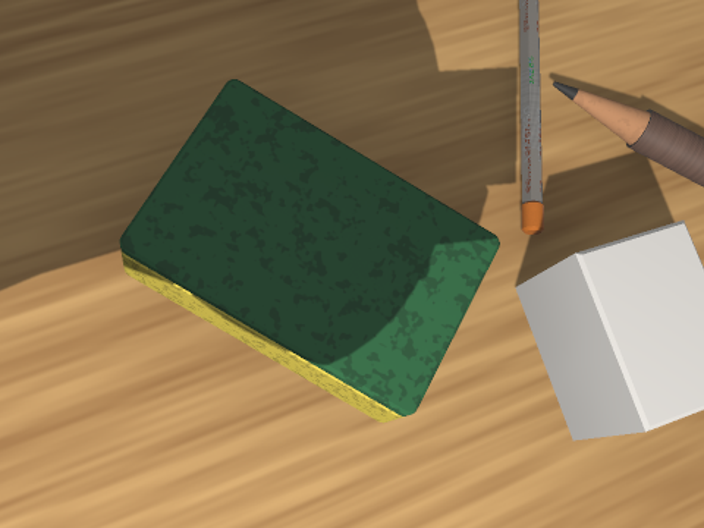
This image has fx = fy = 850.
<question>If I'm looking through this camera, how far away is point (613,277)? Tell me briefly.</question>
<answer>I'd say 24.3 cm.</answer>
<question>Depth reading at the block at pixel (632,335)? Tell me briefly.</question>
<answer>It's 24.0 cm away.</answer>
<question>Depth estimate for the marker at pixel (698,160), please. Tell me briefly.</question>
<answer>Maybe 29.9 cm.</answer>
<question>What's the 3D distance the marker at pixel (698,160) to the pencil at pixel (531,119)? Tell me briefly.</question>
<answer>About 6.1 cm, straight-line.</answer>
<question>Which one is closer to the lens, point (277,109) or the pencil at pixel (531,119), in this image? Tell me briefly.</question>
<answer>It looks like point (277,109) is nearer.</answer>
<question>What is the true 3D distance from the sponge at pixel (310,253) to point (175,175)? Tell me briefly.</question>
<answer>Around 4.4 cm, point to point.</answer>
